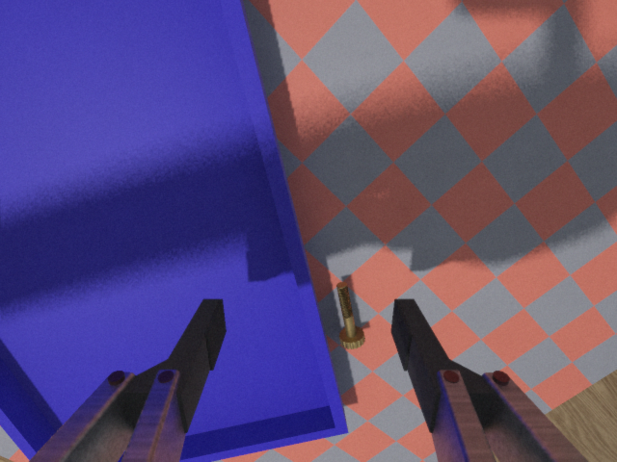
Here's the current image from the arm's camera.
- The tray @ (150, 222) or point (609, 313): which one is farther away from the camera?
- Point (609, 313)
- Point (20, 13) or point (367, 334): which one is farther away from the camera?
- Point (367, 334)
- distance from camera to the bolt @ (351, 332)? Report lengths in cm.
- 19.1 cm
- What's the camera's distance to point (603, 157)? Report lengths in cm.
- 17.2 cm
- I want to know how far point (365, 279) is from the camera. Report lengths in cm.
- 19.0 cm
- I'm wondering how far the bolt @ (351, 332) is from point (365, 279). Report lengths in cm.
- 3.1 cm
